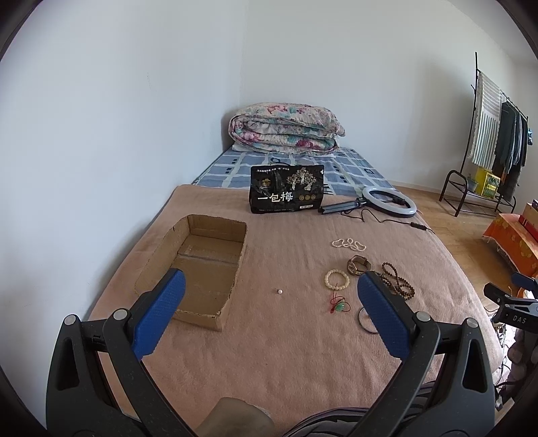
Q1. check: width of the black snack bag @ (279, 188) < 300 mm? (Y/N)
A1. Y

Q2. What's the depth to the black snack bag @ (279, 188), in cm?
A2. I'd estimate 63.1 cm.

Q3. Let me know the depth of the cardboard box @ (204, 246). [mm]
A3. I'd estimate 488 mm.

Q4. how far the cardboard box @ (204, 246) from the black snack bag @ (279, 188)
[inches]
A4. Roughly 11.2 in.

